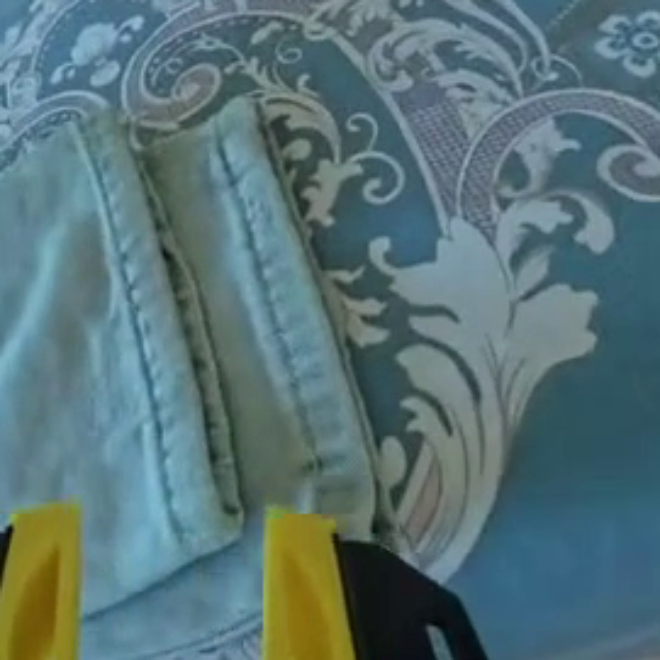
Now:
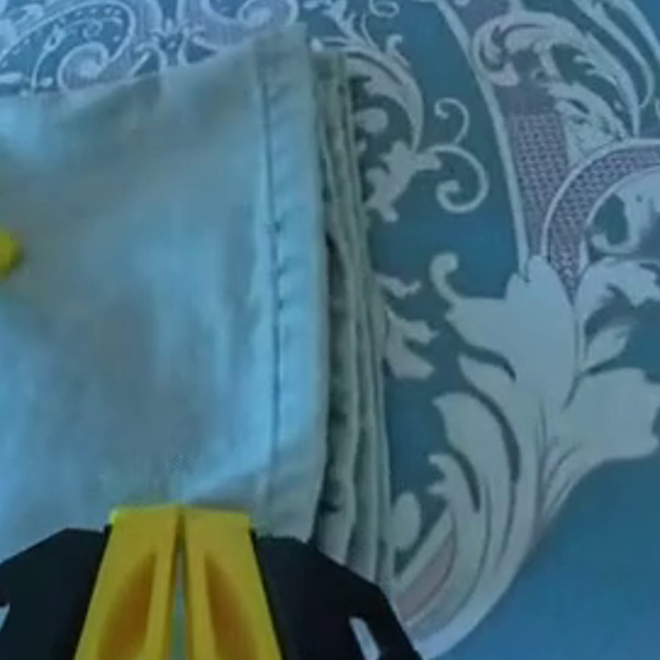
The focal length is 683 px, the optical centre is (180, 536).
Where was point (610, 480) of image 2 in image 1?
[561, 380]
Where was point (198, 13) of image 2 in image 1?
[139, 100]
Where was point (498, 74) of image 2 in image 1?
[394, 82]
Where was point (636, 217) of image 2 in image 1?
[535, 163]
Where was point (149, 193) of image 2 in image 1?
[128, 254]
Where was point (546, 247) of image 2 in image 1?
[462, 209]
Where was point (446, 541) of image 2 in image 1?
[431, 468]
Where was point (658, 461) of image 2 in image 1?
[600, 354]
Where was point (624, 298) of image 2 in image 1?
[538, 230]
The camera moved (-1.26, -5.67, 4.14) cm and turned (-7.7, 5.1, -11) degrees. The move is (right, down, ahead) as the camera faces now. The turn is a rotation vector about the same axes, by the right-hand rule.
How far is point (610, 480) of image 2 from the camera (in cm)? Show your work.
Same point in image 1: (561, 380)
Lens distortion: too large to triangulate
Depth by eye ≈ 26.1 cm
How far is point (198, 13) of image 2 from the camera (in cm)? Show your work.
Same point in image 1: (139, 100)
Lens distortion: too large to triangulate
Depth by eye ≈ 38.5 cm
